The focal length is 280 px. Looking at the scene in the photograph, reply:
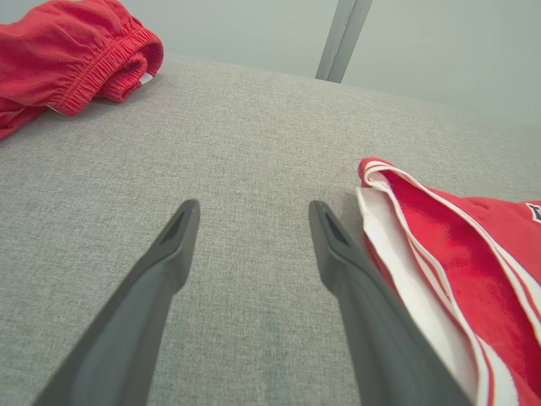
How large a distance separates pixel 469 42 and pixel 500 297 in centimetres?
73.8

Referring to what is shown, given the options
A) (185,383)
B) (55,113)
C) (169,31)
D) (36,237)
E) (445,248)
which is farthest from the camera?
(169,31)

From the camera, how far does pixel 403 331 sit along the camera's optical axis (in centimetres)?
6.5

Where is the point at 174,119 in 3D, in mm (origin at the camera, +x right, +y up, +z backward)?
(-90, 78, -247)

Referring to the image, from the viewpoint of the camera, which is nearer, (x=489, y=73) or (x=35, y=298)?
(x=35, y=298)

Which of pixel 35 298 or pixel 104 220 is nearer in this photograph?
pixel 35 298

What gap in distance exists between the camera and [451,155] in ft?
0.979

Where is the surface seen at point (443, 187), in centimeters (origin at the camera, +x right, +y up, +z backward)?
(15.1, 1.4, -25.3)

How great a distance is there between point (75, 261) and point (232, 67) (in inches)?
12.73

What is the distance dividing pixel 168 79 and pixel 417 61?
2.172 ft

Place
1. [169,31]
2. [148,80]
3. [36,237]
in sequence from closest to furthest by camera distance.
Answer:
[36,237] < [148,80] < [169,31]

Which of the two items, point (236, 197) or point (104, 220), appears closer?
point (104, 220)

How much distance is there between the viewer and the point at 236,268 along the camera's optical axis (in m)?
0.163

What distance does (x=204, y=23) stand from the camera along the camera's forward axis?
2.017ft

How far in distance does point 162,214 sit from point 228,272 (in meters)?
0.059

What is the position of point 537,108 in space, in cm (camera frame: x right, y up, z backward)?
(74.5, 26.3, -78.8)

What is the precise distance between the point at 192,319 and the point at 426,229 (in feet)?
0.561

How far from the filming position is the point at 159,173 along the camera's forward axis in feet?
0.645

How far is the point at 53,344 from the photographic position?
0.121 meters

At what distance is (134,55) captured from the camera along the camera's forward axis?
23.9cm

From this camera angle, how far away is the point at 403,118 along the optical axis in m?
0.346

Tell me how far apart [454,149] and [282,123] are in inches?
7.52

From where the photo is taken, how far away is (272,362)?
14.0 centimetres
